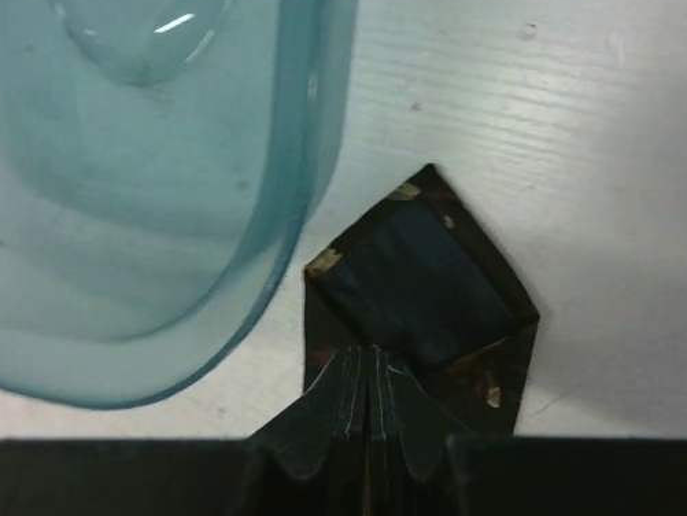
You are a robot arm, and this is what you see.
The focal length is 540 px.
Question: how far away is the surface at x=194, y=168 from the surface at x=503, y=47
Tell me briefly.
Answer: ~12.1 cm

Question: Find the depth of the surface at x=423, y=56. Tell me briefly.
Answer: About 16.5 cm from the camera.

Question: Length of the straight line joining the surface at x=258, y=139 and the surface at x=423, y=56? Tell me briefly.
Answer: Straight line: 6.6 cm.

Question: What's the depth to the surface at x=258, y=139? Tell me briefly.
Answer: About 19.6 cm.

Question: Could you check which is nearer to the camera, the surface at x=194, y=168 or the surface at x=348, y=371? Answer in a sentence.
Answer: I'd say the surface at x=348, y=371.

